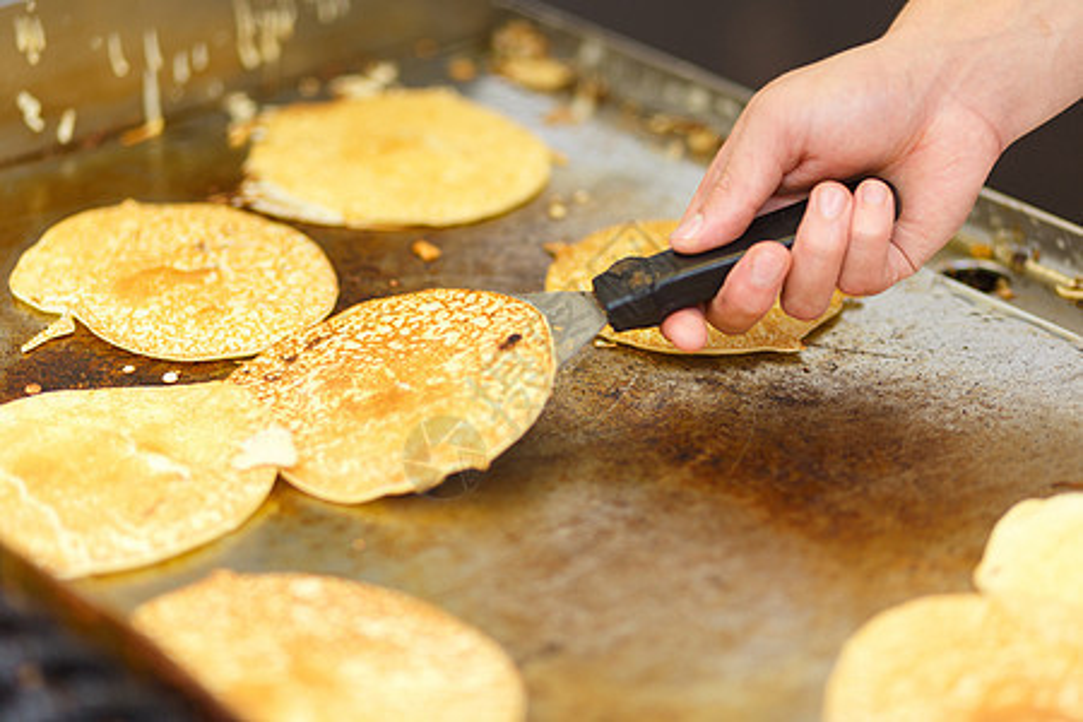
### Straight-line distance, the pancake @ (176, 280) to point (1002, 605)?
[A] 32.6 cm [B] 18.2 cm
[A] 32.6 cm

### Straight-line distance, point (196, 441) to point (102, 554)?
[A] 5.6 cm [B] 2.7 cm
[A] 5.6 cm

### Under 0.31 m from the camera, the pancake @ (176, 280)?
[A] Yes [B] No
[B] No

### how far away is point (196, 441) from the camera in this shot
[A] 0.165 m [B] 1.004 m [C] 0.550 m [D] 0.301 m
[C] 0.550 m

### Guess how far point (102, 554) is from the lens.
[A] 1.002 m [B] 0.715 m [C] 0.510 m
[C] 0.510 m

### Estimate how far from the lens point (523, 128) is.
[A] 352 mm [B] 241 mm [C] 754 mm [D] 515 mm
[C] 754 mm

